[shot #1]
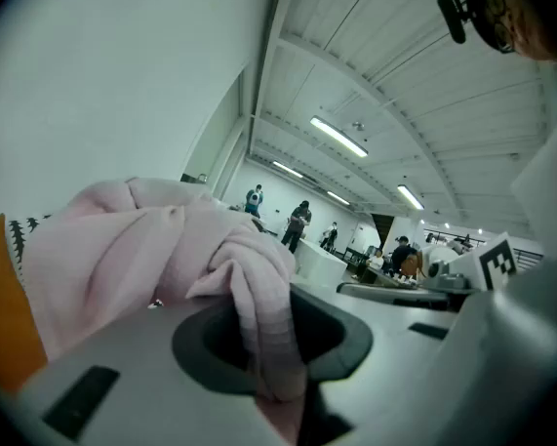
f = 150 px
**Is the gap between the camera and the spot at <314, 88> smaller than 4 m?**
Yes

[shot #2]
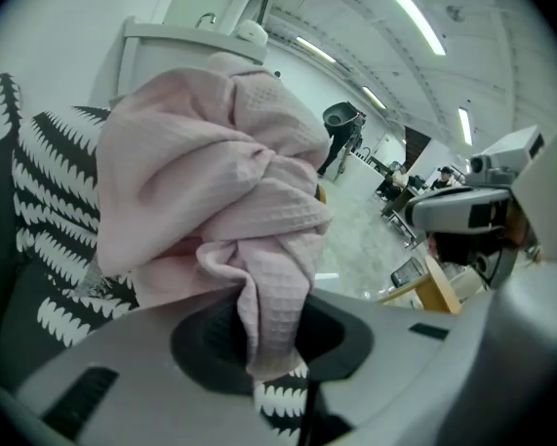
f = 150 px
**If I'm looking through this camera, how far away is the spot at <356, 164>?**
2.16 m

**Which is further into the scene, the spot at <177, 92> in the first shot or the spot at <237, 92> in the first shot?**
The spot at <237, 92> in the first shot

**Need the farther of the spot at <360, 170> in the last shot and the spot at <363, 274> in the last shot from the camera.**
The spot at <360, 170> in the last shot

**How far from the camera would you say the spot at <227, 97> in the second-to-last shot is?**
1.58 m

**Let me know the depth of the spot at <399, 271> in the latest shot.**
1.21 m

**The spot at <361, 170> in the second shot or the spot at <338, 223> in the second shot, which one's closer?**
The spot at <338, 223> in the second shot

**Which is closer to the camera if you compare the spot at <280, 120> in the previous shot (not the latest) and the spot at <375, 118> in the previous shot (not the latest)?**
The spot at <375, 118> in the previous shot (not the latest)

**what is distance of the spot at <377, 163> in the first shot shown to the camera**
3.00 m

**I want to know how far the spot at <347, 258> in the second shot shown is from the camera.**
1.12 m

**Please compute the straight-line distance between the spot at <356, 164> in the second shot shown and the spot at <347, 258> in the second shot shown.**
1.77 m

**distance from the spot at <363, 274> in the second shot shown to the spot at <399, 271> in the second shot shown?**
0.56 m

